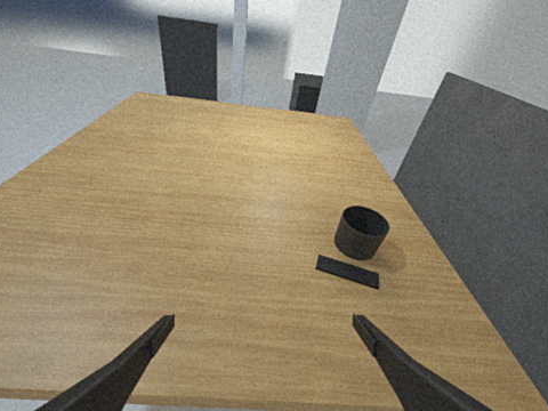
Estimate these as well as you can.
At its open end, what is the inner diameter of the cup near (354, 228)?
8 cm.
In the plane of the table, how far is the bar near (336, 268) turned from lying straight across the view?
17 degrees.
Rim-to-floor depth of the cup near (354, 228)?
6 cm.
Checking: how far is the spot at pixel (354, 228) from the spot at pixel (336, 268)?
12 cm.
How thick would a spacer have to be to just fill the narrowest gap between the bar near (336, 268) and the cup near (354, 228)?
2 cm.
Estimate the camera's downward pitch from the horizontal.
37 degrees.
